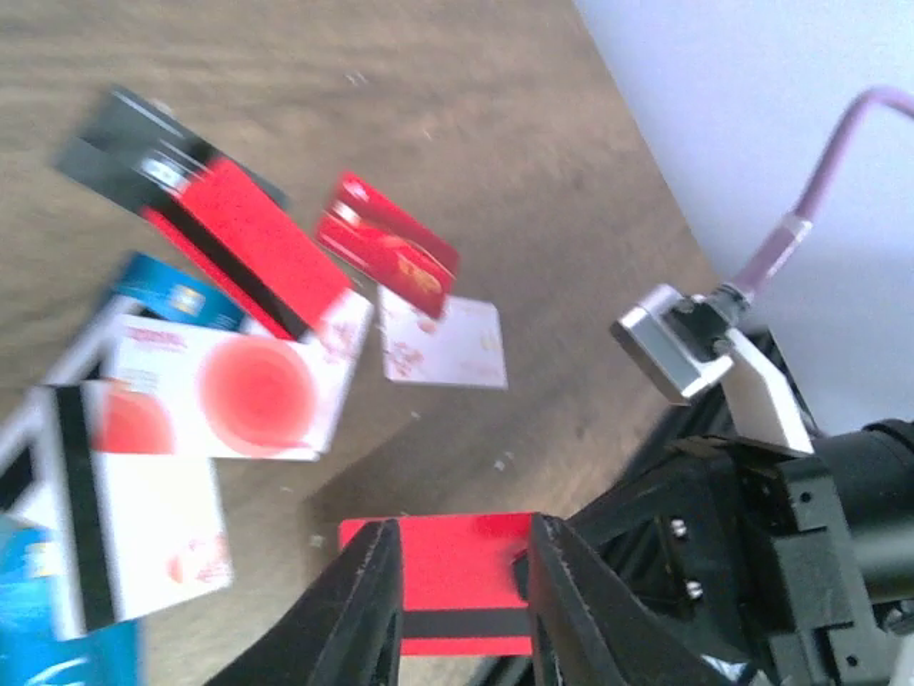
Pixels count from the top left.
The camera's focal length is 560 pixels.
**Question:** Ignoring the half of the frame that the red credit card @ 223,222 is in, which half remains to look at, right or left? Return JSON.
**Answer:** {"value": "right"}

**Question:** If the picture loses rows of pixels from its bottom, does the red VIP card @ 464,608 outlast the red credit card @ 223,222? Return JSON.
**Answer:** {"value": "no"}

**Question:** Someone meant to say 'the left one' of the red credit card @ 223,222 and the red VIP card @ 464,608, as the camera sees them, but said 'the right one' by mistake. Which did they intend, the red credit card @ 223,222 or the red VIP card @ 464,608? Return JSON.
**Answer:** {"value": "the red credit card"}

